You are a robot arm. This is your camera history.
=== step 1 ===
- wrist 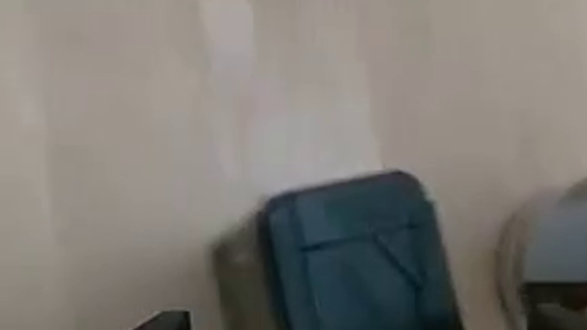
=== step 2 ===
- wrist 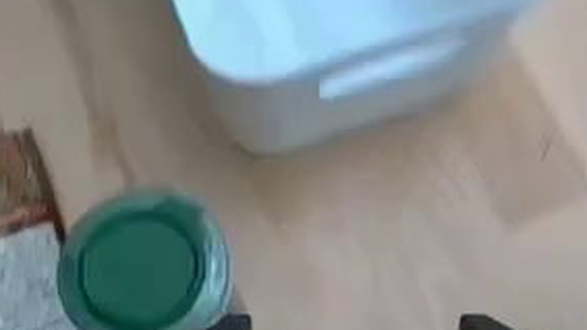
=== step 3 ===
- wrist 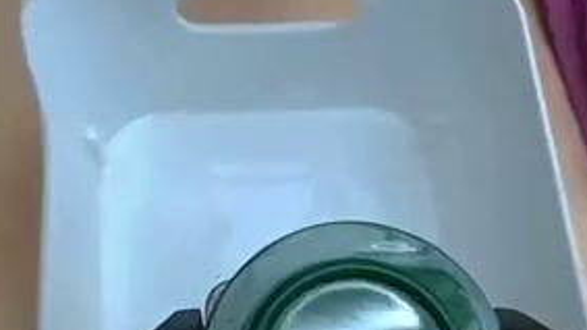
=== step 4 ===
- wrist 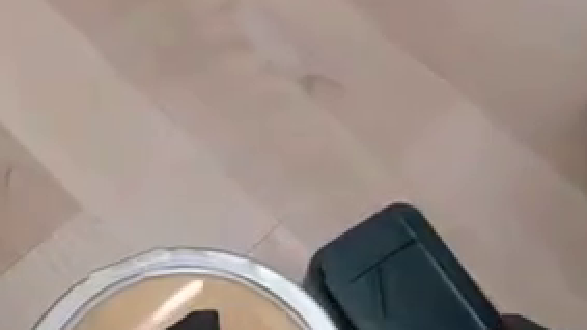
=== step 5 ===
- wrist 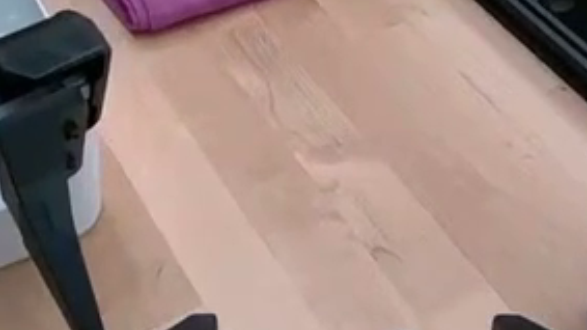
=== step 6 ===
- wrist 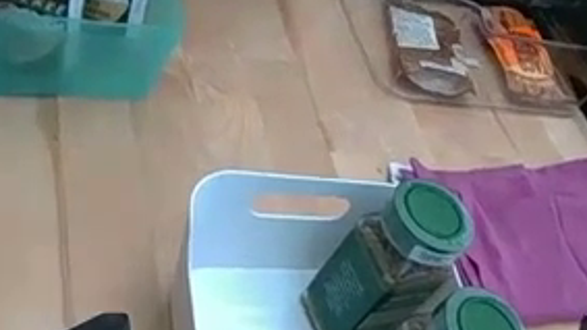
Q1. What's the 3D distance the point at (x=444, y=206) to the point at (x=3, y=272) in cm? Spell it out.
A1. Twenty-three centimetres.

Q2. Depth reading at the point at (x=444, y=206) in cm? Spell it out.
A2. Thirty-three centimetres.

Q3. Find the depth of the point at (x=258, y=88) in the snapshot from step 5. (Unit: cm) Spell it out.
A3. Forty-four centimetres.

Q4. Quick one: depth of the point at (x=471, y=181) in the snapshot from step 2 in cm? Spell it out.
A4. Thirty centimetres.

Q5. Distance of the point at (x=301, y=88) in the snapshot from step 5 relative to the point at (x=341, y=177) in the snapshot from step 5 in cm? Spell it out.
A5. Eight centimetres.

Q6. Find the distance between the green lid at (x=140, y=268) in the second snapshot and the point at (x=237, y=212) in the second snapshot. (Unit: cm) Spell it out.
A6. Twelve centimetres.

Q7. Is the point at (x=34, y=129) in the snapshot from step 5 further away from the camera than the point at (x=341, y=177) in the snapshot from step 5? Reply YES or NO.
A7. NO.

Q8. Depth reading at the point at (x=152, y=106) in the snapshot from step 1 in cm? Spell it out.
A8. Nineteen centimetres.

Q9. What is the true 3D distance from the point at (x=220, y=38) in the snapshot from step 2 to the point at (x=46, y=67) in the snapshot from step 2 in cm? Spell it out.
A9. Eight centimetres.

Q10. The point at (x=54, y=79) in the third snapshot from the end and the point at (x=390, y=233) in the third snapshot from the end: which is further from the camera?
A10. The point at (x=54, y=79) in the third snapshot from the end.

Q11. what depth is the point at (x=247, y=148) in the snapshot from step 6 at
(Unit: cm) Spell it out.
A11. Forty-seven centimetres.

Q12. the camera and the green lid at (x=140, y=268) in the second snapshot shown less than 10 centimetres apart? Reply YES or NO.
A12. NO.

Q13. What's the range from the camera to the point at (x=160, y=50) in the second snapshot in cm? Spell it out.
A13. Thirty-two centimetres.

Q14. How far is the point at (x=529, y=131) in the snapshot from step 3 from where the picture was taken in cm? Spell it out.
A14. Eighteen centimetres.

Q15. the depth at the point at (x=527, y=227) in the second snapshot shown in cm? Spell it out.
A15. Twenty-nine centimetres.

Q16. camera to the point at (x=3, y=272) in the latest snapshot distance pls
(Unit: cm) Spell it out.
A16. Thirty-five centimetres.

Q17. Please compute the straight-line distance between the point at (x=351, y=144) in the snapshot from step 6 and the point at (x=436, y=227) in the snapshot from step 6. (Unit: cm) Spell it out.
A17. Twenty centimetres.

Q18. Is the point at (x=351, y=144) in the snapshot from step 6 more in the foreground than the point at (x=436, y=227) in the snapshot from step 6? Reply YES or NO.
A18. NO.

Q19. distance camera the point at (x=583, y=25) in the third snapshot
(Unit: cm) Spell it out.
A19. Twenty-eight centimetres.

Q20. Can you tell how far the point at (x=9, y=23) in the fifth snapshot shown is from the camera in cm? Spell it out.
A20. Forty-four centimetres.

